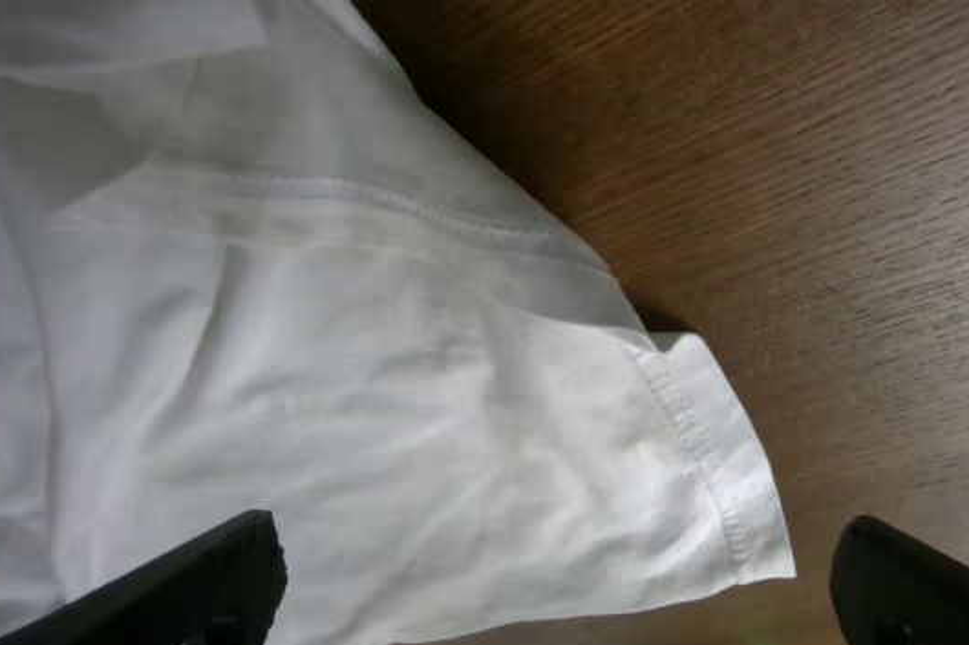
gripper advance to level with the white cloth @ x=309, y=335	91mm
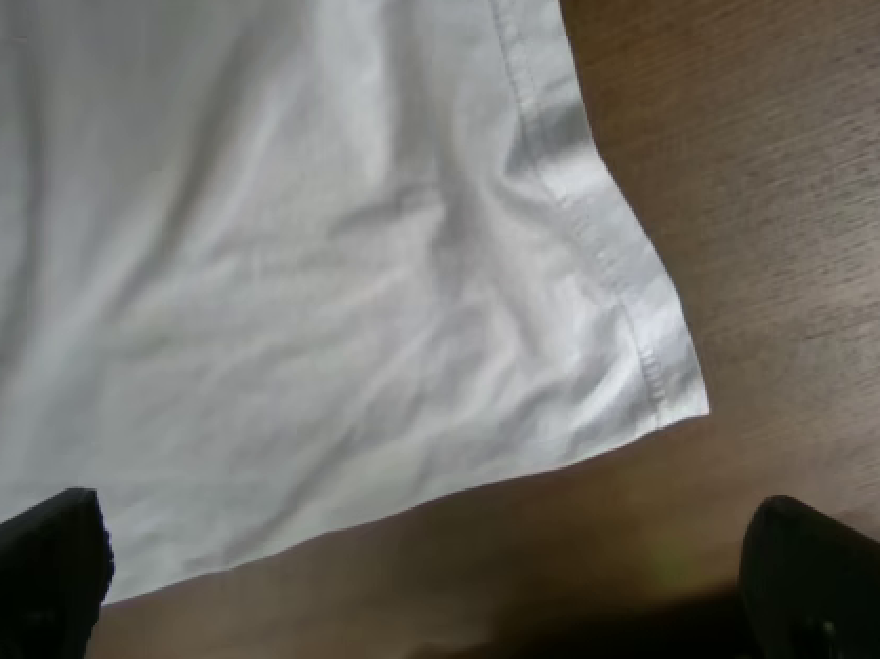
gripper advance to level with the white cloth @ x=209, y=262	160mm
